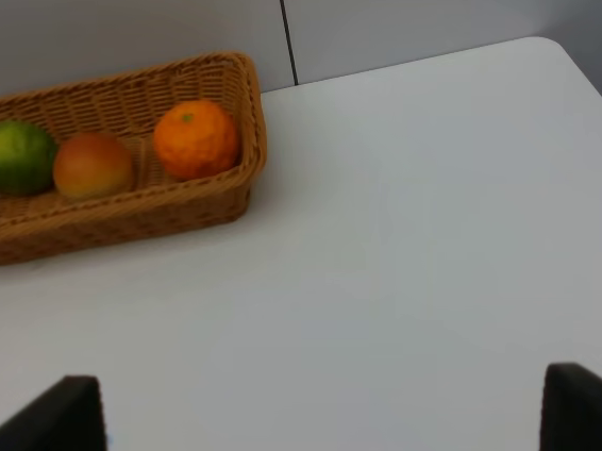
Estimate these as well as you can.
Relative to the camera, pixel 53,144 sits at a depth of 22 inches.
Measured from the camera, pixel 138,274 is 20 inches away.
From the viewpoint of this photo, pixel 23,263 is 21 inches away.
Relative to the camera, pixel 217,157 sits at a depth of 21 inches.
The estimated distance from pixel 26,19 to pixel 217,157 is 8 inches.
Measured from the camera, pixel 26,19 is 22 inches away.
